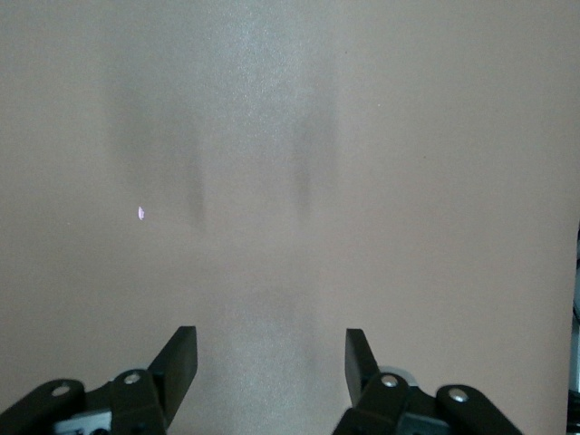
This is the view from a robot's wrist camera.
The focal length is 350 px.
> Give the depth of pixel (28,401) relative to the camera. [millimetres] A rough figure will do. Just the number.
99
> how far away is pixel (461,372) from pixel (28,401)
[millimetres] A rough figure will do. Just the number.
283
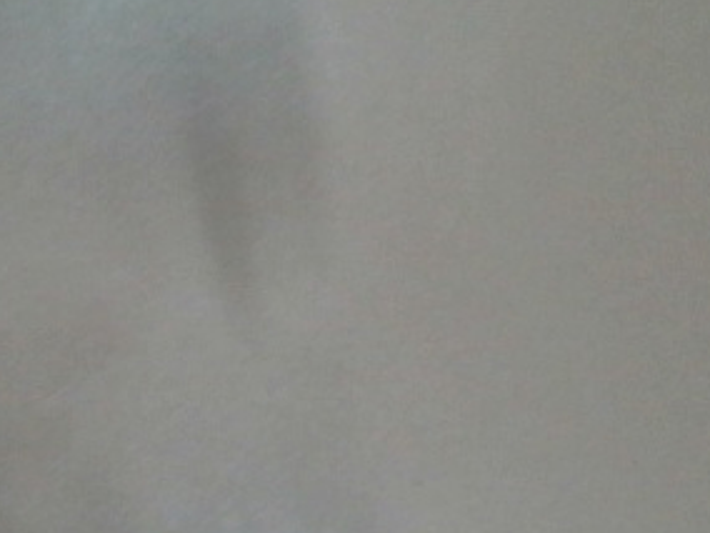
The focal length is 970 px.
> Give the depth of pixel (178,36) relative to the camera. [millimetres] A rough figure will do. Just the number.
243
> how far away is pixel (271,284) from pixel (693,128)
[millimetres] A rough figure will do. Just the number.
121
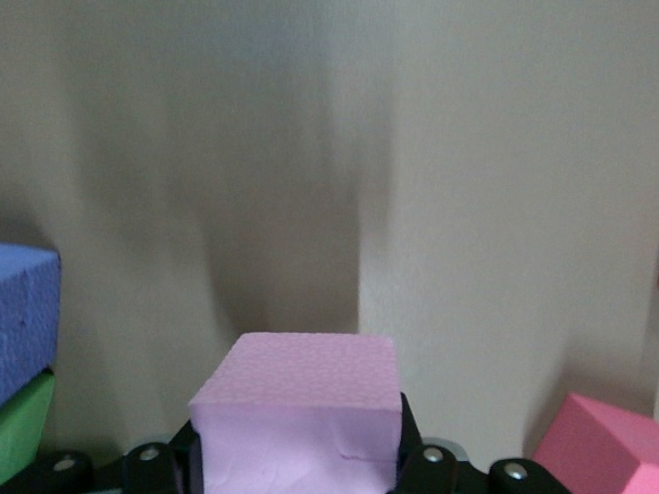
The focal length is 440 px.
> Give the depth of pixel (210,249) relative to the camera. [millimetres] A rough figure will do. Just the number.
217
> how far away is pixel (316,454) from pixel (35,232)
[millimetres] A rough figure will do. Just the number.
178
